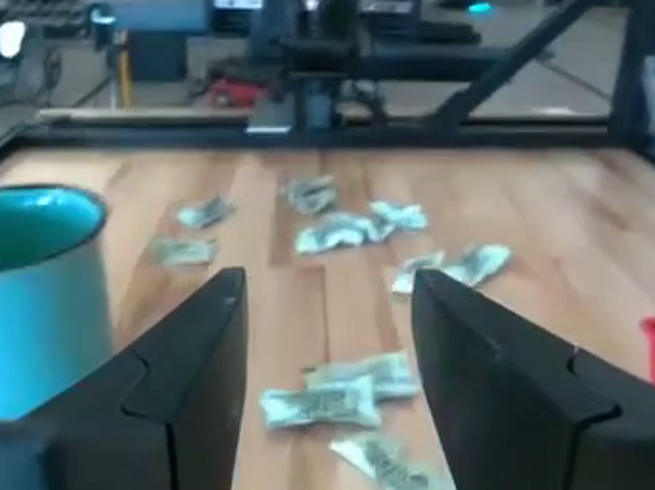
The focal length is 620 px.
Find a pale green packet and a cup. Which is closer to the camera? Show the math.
Pale green packet: at (336, 402), depth ≈ 33.2 cm
Cup: at (12, 322), depth ≈ 29.4 cm
Compare the depths: 29.4 < 33.2
Closer to the camera: cup
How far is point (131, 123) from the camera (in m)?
0.759
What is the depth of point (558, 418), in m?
0.061
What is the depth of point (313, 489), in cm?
28.7
